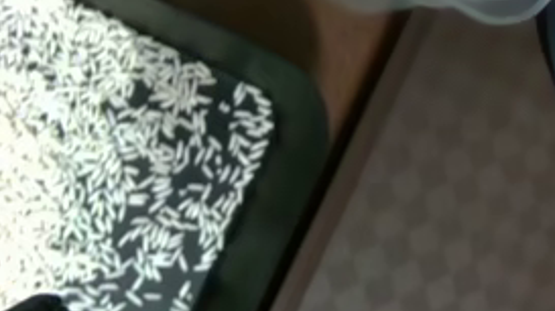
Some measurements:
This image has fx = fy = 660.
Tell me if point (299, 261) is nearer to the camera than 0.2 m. nope
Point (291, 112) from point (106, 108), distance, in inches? It comes to 2.6 in.
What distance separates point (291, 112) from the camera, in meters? The camera is 0.260 m from point (291, 112).
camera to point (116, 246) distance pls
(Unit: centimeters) About 25.0 cm.
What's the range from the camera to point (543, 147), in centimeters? Somewhere near 28.5 cm.
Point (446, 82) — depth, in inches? Estimated at 10.7 in.
